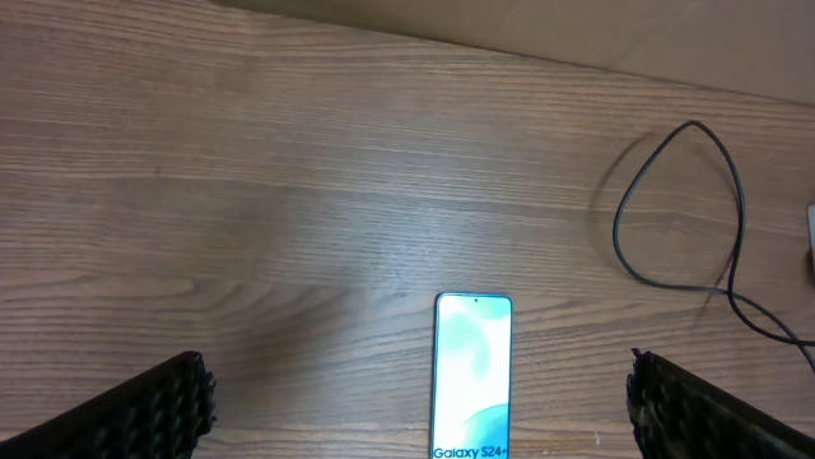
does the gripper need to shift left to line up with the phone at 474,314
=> No.
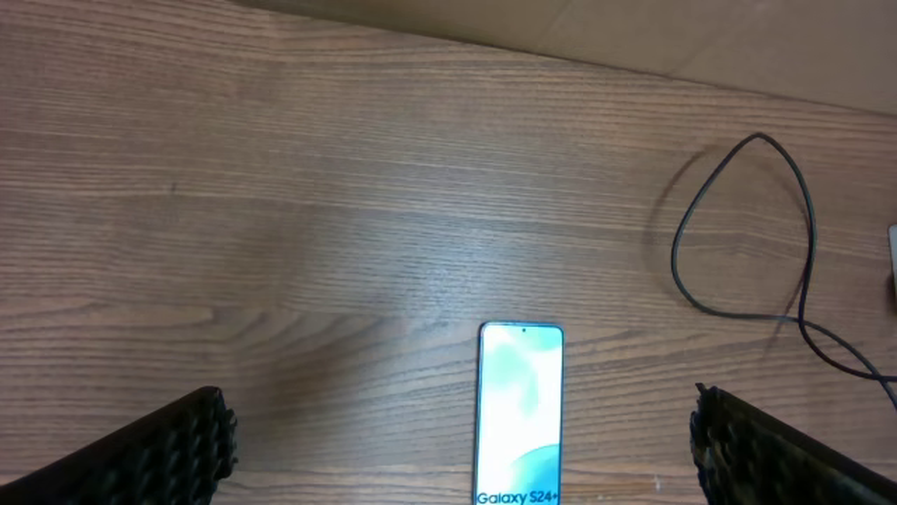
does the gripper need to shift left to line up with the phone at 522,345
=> No.
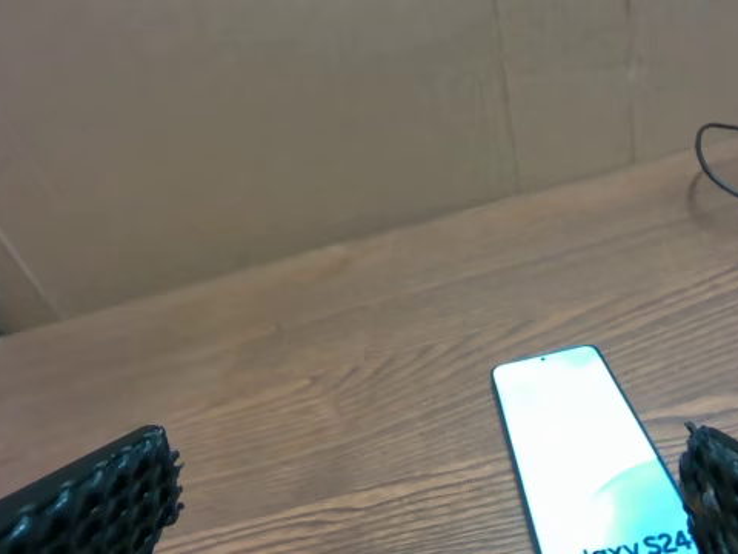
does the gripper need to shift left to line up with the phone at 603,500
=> No.
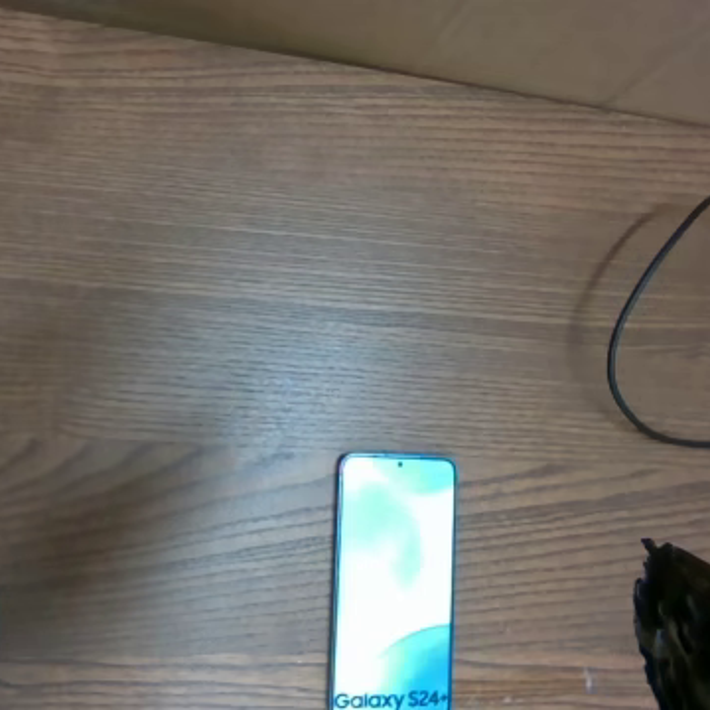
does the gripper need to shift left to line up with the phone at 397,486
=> No.
